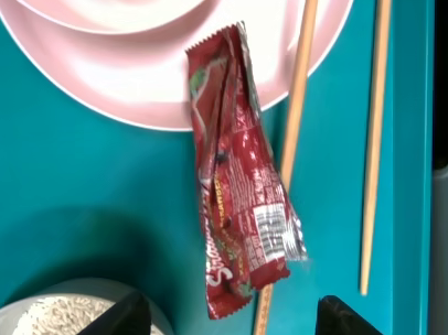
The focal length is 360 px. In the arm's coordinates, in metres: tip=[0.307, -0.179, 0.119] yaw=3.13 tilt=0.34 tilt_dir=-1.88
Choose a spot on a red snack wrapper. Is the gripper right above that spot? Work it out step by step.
Red snack wrapper: at (249, 220)
Spot straight below the gripper: (217, 238)
Gap right in the picture ≈ 0.019 m
Gap up in the picture ≈ 0.001 m
Picture right, in the arm's axes = (cos(yaw), sin(yaw)) = (cos(3.13), sin(3.13)) = (-1.000, 0.012)
Picture up, in the arm's axes = (-sin(yaw), cos(yaw)) = (-0.012, -1.000)
Move = gap right · picture right + gap up · picture up = 0.019 · (-1.000, 0.012) + 0.001 · (-0.012, -1.000) = (-0.019, -0.001) m
New position = tip + move = (0.307, -0.179) + (-0.019, -0.001) = (0.288, -0.180) m
Length of the move = √((-0.019)² + (-0.001)²) = 0.019 m
Lined up (within 0.02 m)? 0.019 < 0.02, so yes
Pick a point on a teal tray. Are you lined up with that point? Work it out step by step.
Teal tray: at (39, 186)
Spot straight below the gripper: (217, 238)
Gap right in the picture ≈ -0.099 m
Gap up in the picture ≈ 0.016 m
Picture right, in the arm's axes = (cos(yaw), sin(yaw)) = (cos(3.13), sin(3.13)) = (-1.000, 0.012)
Picture up, in the arm's axes = (-sin(yaw), cos(yaw)) = (-0.012, -1.000)
Move = gap right · picture right + gap up · picture up = -0.099 · (-1.000, 0.012) + 0.016 · (-0.012, -1.000) = (0.099, -0.017) m
New position = tip + move = (0.307, -0.179) + (0.099, -0.017) = (0.406, -0.196) m
Length of the move = √(0.099² + (-0.017)²) = 0.100 m
Lined up (within 0.02 m)? 0.100 ≥ 0.02, so no
